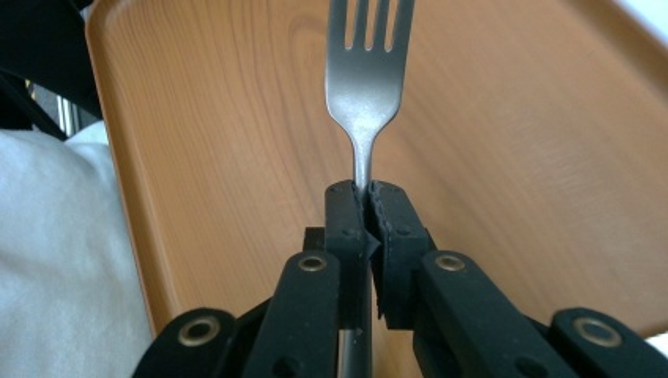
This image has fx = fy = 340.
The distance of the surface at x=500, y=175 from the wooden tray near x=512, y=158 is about 1 centimetre.
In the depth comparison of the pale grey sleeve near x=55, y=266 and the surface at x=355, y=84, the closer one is the surface at x=355, y=84.
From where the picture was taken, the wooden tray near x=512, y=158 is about 15 centimetres away.
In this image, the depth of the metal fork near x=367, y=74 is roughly 10 centimetres.
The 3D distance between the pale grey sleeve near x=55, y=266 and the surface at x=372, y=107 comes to 17 centimetres.
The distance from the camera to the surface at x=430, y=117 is 17 centimetres.
